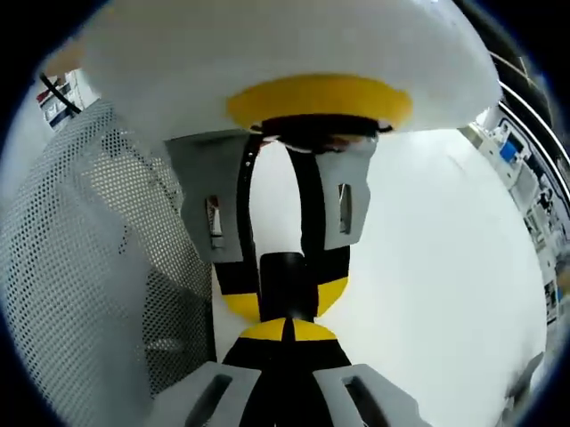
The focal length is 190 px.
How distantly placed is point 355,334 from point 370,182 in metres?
0.189

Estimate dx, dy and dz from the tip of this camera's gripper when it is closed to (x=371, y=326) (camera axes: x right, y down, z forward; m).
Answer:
(0.063, 0.031, 0.008)

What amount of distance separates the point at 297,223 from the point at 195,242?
122 millimetres

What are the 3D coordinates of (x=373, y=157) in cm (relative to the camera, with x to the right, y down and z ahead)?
(14.1, -11.4, 26.6)

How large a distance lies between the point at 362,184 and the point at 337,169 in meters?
0.015

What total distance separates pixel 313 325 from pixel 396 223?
0.168 meters

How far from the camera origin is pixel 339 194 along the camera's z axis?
0.271 ft

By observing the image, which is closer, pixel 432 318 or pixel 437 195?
pixel 432 318

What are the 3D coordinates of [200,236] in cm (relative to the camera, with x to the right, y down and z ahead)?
(-3.8, 0.3, 7.7)

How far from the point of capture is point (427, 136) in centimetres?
38.7

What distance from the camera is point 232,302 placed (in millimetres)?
100

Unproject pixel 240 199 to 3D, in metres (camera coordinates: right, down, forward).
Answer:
(-0.019, -0.012, 0.076)

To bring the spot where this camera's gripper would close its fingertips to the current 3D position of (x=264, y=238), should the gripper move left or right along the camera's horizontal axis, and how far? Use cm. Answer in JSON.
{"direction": "left", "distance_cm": 3.1}

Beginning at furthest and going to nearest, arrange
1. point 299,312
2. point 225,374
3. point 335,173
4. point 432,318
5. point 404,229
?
1. point 404,229
2. point 432,318
3. point 299,312
4. point 335,173
5. point 225,374

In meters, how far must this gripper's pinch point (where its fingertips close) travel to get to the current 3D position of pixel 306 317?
0.012

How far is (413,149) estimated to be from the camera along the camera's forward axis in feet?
1.032

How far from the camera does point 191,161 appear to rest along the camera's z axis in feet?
0.198

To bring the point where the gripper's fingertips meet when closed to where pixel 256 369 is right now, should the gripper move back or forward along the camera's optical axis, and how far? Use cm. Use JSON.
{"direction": "back", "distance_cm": 7.4}

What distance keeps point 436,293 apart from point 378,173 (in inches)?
7.15

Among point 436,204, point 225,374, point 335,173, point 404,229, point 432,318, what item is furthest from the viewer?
point 436,204

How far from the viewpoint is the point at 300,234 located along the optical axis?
18.0cm

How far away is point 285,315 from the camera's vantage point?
114 millimetres

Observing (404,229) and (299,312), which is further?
(404,229)

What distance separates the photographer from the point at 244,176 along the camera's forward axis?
2.91 inches

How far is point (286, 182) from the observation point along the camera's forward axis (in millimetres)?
215
